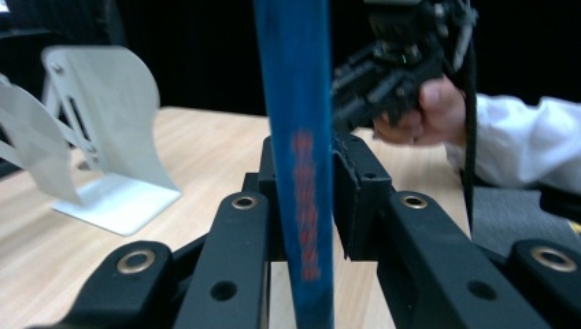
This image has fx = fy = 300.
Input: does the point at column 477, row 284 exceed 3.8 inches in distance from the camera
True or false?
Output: false
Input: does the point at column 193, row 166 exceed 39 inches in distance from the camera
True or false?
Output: false
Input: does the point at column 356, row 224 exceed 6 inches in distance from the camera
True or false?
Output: false
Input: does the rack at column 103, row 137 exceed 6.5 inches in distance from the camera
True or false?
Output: true
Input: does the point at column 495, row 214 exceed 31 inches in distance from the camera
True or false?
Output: true
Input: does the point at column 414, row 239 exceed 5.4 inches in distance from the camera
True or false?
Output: false
